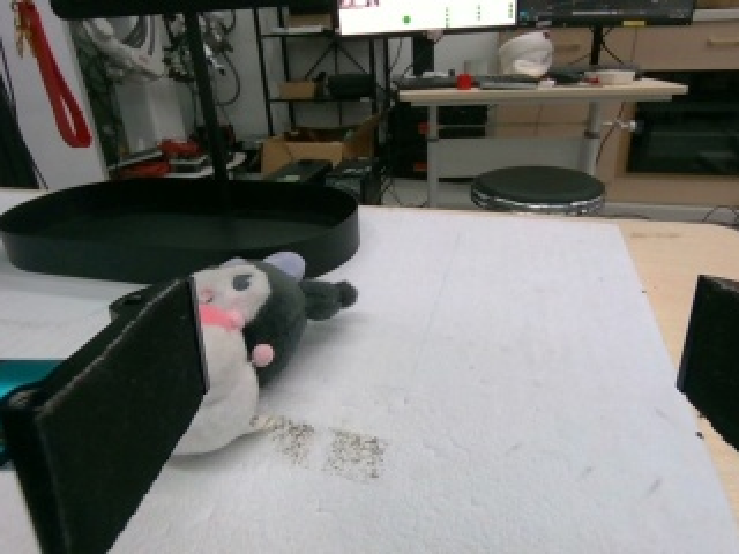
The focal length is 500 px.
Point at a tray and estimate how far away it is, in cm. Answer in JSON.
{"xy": [142, 229], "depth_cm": 44.4}
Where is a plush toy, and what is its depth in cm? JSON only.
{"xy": [259, 301], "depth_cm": 21.7}
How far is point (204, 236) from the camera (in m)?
0.422
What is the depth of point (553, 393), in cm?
22.5
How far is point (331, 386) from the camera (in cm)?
23.5
